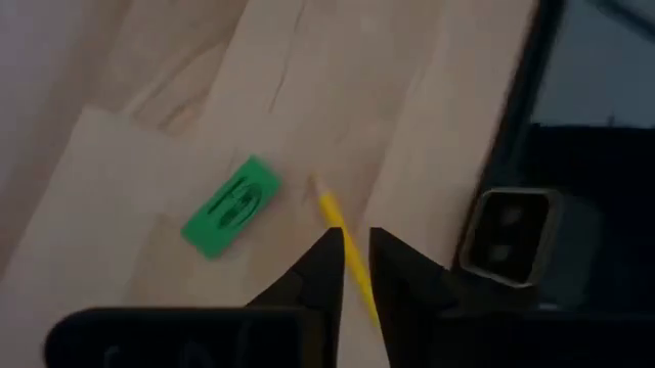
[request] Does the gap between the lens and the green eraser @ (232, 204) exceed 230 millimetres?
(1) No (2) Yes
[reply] (1)
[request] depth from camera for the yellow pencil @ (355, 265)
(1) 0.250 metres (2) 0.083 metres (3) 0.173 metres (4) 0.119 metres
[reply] (3)
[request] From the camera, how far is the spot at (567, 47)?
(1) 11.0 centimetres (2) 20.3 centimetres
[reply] (2)
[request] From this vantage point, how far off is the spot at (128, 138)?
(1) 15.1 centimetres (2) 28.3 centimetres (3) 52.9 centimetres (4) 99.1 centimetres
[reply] (1)
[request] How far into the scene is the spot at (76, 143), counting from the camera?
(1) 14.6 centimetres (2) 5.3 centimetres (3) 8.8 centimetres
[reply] (1)
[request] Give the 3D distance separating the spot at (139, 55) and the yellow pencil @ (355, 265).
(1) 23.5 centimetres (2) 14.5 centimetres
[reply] (2)
